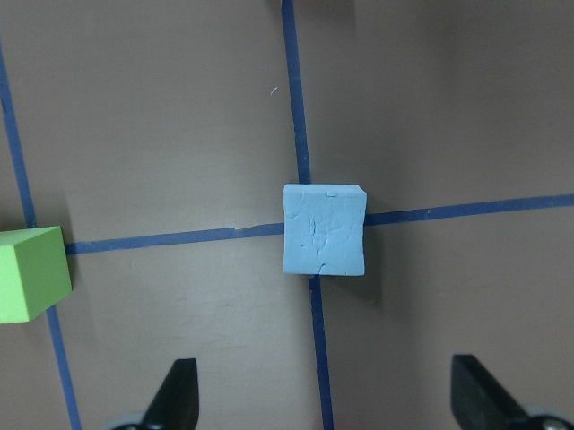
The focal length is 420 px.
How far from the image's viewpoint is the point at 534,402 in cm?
37.7

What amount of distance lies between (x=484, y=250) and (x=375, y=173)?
11.5 cm

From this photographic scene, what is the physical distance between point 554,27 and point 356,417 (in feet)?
1.215

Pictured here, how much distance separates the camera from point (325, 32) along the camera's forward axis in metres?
0.328

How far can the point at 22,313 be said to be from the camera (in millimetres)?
312

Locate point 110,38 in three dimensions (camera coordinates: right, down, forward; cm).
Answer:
(-14.4, -14.3, 33.4)

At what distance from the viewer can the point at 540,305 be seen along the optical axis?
1.185 ft

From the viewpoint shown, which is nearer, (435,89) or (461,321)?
(435,89)

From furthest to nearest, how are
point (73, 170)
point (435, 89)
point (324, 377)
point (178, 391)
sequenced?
point (324, 377)
point (73, 170)
point (435, 89)
point (178, 391)

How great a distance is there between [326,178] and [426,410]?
234 mm

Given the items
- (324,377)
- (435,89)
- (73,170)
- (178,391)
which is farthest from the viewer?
(324,377)

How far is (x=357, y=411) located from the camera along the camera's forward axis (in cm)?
38.6

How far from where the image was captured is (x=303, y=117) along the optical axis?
1.116 feet

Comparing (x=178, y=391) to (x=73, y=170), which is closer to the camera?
(x=178, y=391)

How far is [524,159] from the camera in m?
0.340

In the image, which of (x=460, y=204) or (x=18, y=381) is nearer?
(x=460, y=204)

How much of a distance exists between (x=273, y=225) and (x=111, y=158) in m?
0.148

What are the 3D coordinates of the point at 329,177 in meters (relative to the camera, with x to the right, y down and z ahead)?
(0.034, -0.033, 0.348)

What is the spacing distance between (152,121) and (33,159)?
109 millimetres

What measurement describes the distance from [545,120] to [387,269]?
175 mm

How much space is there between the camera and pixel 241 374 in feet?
1.257

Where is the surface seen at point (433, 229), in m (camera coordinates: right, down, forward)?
(0.122, 0.011, 0.353)

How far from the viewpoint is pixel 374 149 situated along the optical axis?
34.3cm
